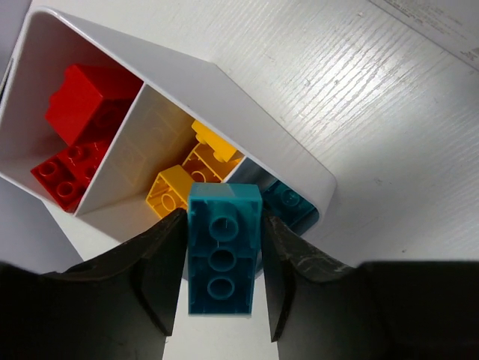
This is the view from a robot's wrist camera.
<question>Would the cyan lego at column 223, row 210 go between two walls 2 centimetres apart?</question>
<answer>no</answer>
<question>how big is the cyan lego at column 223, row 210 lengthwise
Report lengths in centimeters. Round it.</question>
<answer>6 centimetres</answer>
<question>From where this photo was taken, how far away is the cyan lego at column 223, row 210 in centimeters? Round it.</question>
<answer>13 centimetres</answer>
